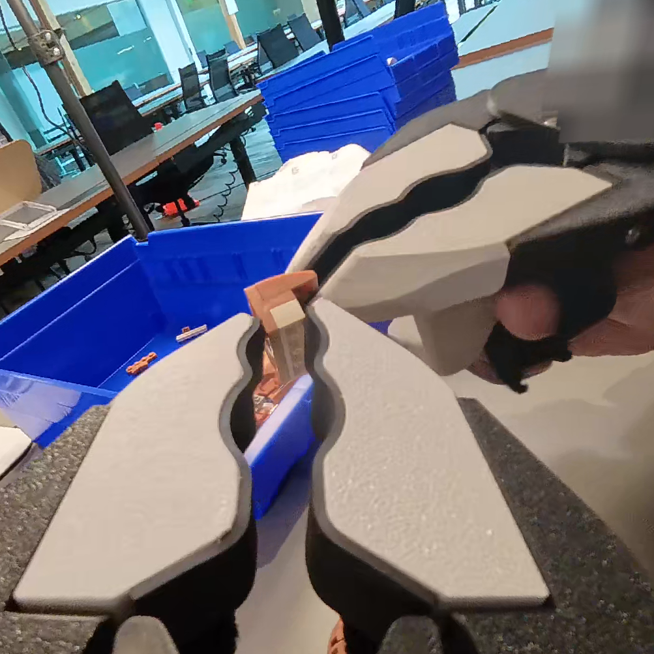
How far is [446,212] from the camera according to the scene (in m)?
0.16

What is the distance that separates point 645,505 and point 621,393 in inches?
2.90

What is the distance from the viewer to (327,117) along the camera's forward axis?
0.95 m

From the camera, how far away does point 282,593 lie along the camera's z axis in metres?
0.25

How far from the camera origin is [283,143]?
1052 mm

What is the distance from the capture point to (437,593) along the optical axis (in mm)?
64

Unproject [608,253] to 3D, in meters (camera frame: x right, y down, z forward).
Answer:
(0.077, -0.020, 0.155)

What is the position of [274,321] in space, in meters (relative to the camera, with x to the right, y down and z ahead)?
(-0.015, -0.001, 0.137)

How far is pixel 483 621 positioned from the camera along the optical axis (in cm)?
6.2

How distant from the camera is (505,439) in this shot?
0.09m

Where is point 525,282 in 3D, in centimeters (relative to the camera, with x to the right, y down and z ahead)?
(5.5, -1.2, 15.5)

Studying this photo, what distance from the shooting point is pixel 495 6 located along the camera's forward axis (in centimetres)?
253.1

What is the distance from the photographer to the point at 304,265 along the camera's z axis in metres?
0.15
